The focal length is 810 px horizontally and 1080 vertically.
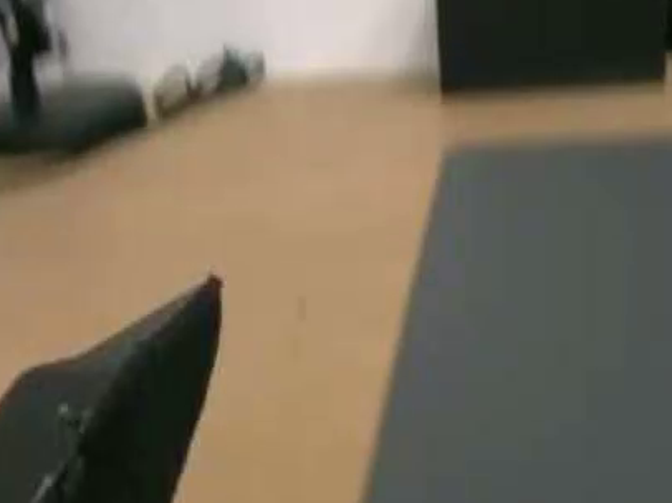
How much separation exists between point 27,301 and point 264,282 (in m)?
0.13

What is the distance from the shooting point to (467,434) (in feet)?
0.95

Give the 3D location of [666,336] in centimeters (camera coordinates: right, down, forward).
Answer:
(14.1, 2.7, 32.4)

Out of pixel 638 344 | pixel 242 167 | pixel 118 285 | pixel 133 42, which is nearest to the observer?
pixel 638 344

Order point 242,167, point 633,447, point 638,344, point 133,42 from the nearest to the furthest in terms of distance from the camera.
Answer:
1. point 633,447
2. point 638,344
3. point 242,167
4. point 133,42

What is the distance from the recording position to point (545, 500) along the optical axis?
254 mm

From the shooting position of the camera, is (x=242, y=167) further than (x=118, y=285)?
Yes

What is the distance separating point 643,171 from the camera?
493mm

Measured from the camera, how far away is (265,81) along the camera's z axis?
0.89 meters

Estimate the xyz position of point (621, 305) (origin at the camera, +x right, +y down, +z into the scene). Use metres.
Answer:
(0.130, 0.018, 0.352)

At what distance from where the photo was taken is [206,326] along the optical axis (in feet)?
0.41

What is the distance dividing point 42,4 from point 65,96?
62 mm

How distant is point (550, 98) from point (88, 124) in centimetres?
39.0

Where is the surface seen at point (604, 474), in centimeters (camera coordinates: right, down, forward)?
(9.1, 5.6, 25.9)

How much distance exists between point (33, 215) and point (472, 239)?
31.9cm

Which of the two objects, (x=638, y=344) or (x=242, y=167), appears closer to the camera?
(x=638, y=344)

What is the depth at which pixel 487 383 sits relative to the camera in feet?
1.04

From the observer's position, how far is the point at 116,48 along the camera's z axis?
3.061 feet

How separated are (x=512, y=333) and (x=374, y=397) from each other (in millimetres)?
68

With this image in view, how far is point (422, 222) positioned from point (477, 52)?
270mm

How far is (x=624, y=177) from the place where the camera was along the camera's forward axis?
49.1 cm

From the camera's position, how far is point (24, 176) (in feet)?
2.22

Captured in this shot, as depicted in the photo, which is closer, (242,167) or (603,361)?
(603,361)
